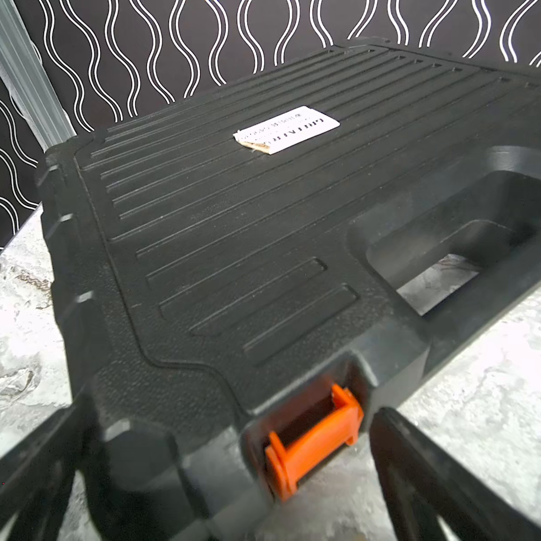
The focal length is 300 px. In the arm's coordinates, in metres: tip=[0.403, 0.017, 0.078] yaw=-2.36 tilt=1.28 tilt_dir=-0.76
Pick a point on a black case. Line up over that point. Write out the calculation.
Black case: at (233, 260)
Spot straight below the gripper: (229, 427)
Gap right in the image ≈ 0.003 m
Gap up in the image ≈ 0.060 m
Image right, in the arm's axes = (cos(yaw), sin(yaw)) = (cos(-2.36), sin(-2.36)) = (-0.710, -0.704)
Image up, in the arm's axes = (-sin(yaw), cos(yaw)) = (0.704, -0.710)
Move = gap right × image right + gap up × image up = 0.003 × (-0.710, -0.704) + 0.060 × (0.704, -0.710) = (0.040, -0.045) m
Target = tip + move = (0.403, 0.017) + (0.040, -0.045) = (0.443, -0.028) m
Distance to move = √(0.040² + (-0.045)²) = 0.060 m
Lined up already (within 0.02 m)? 0.060 ≥ 0.02, so no
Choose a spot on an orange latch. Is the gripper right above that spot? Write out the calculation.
Orange latch: at (296, 459)
Spot straight below the gripper: (229, 427)
Gap right in the image ≈ 0.021 m
Gap up in the image ≈ -0.006 m
Image right, in the arm's axes = (cos(yaw), sin(yaw)) = (cos(-2.36), sin(-2.36)) = (-0.710, -0.704)
Image up, in the arm's axes = (-sin(yaw), cos(yaw)) = (0.704, -0.710)
Move = gap right × image right + gap up × image up = 0.021 × (-0.710, -0.704) + (-0.006) × (0.704, -0.710) = (-0.019, -0.011) m
Target = tip + move = (0.403, 0.017) + (-0.019, -0.011) = (0.384, 0.006) m
Distance to move = √((-0.019)² + (-0.011)²) = 0.022 m
Lined up (within 0.02 m)? 0.022 ≥ 0.02, so no
